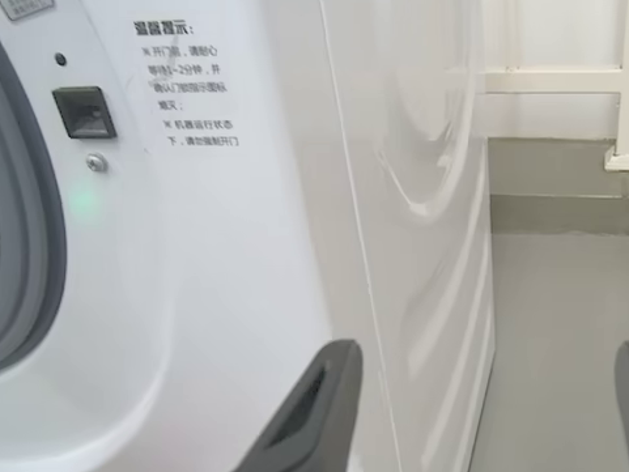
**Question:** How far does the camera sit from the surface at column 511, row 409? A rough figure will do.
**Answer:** Around 75 cm.

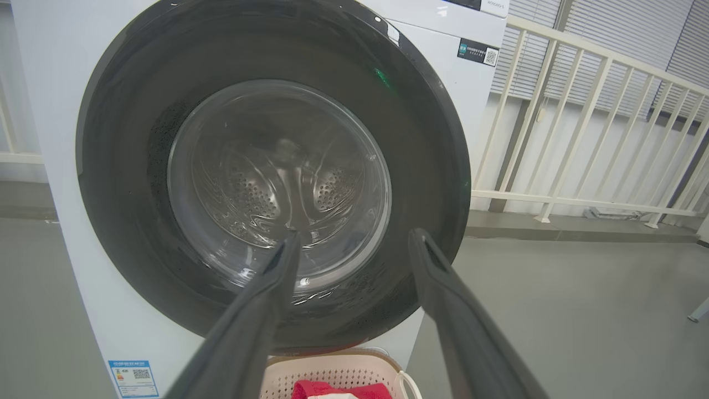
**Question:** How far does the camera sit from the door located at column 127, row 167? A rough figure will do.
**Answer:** Around 34 cm.

